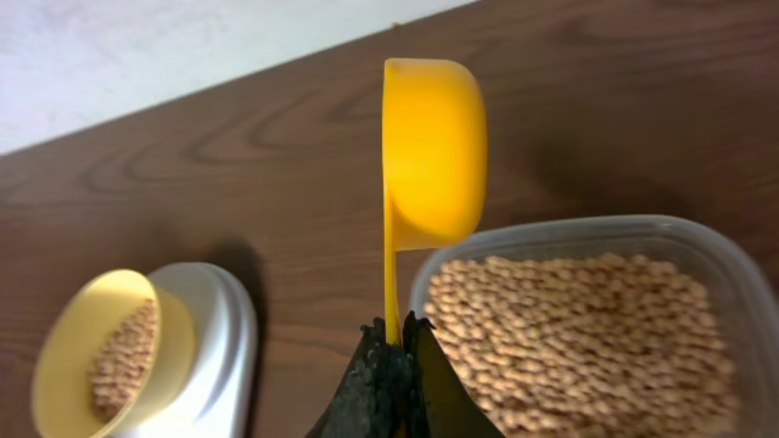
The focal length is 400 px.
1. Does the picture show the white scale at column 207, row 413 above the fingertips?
No.
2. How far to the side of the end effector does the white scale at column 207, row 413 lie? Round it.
5 inches to the left.
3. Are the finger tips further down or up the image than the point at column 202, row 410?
Up.
